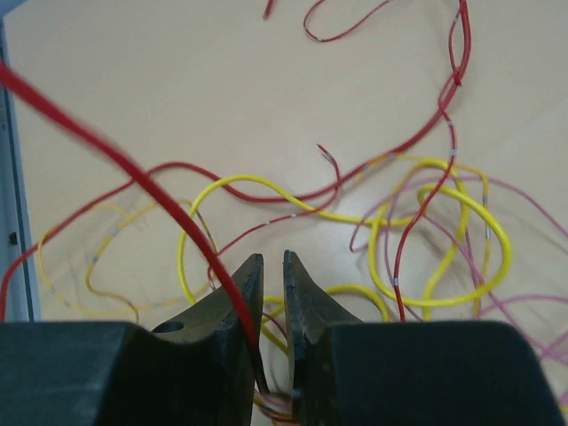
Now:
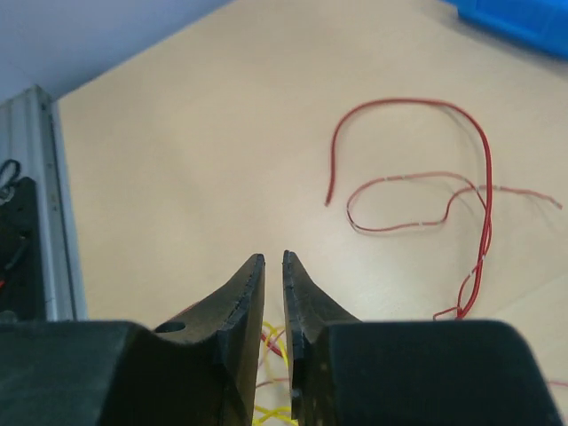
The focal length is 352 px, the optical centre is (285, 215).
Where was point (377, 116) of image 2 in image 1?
out of view
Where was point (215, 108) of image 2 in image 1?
out of view
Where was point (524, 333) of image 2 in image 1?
[544, 127]
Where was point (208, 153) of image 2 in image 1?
[149, 37]
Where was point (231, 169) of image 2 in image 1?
[175, 46]
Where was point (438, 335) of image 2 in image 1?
on the gripper
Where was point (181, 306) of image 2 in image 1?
[122, 191]
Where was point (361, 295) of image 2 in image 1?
[334, 132]
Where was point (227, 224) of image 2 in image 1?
[172, 98]
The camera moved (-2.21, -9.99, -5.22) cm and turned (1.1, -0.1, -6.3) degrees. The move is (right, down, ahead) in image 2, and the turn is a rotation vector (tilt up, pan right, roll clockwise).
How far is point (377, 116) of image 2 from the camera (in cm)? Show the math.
Same point in image 1: out of view, so can't triangulate
Depth: about 32.9 cm
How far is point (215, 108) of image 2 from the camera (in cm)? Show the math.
Same point in image 1: out of view, so can't triangulate
Depth: about 39.4 cm
